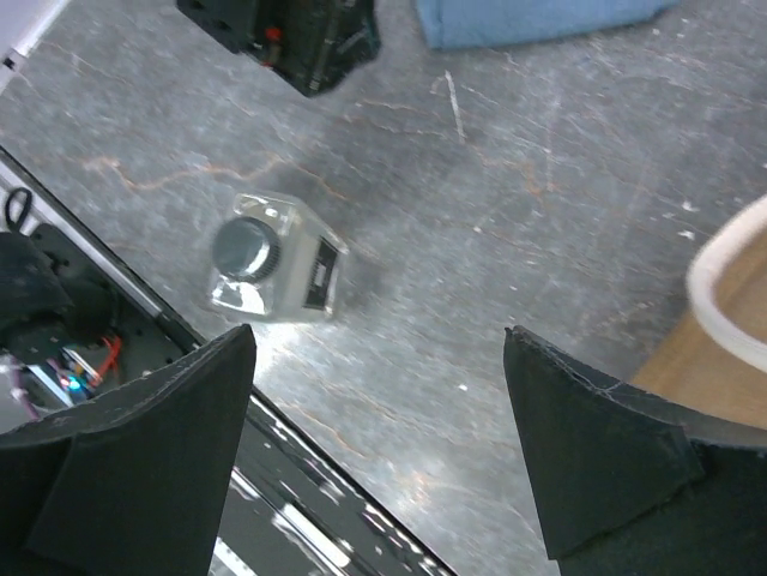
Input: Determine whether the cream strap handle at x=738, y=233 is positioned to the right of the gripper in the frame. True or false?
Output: True
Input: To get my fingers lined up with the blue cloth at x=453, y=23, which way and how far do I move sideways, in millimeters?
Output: 64 mm right
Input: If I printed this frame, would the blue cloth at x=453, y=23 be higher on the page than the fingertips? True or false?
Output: True
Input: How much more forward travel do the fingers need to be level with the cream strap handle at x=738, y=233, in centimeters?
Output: 12.4 cm
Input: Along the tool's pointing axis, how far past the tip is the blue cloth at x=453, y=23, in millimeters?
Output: 351 mm
